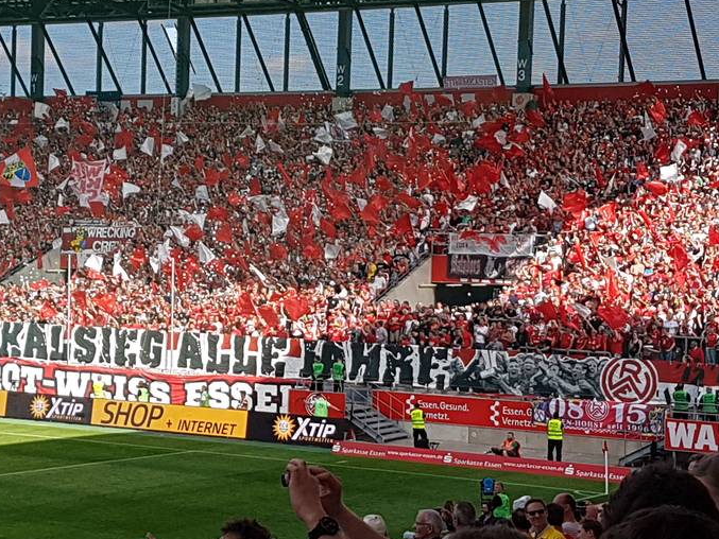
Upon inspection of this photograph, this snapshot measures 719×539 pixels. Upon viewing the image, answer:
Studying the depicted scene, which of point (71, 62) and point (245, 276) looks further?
point (71, 62)

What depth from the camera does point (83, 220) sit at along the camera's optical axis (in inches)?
2141

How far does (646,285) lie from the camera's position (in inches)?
1584

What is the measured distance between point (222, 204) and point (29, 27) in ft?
49.9

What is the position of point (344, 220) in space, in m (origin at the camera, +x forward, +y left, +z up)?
(49.49, 0.48, 1.59)

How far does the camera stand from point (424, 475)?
33.6 m

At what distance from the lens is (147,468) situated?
32794 millimetres

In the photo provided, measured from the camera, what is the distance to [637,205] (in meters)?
44.7

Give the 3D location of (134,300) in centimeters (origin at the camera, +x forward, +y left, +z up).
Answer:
(4800, 706, -99)

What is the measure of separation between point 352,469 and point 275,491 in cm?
431

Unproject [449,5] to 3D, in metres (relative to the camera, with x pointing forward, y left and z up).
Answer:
(55.08, -3.23, 9.46)

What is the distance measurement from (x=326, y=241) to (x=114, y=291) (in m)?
7.06

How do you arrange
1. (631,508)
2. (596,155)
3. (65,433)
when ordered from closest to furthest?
1. (631,508)
2. (65,433)
3. (596,155)

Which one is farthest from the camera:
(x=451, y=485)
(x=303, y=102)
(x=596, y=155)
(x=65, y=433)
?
(x=303, y=102)

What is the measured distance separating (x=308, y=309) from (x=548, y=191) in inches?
333

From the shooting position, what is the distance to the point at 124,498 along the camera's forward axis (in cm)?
2855

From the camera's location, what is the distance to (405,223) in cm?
4843

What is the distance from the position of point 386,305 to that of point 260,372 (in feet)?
14.7

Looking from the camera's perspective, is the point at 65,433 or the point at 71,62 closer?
the point at 65,433

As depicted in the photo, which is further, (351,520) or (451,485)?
(451,485)

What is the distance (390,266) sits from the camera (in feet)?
155

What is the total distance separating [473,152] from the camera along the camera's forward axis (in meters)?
51.0

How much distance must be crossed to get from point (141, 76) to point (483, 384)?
1061 inches
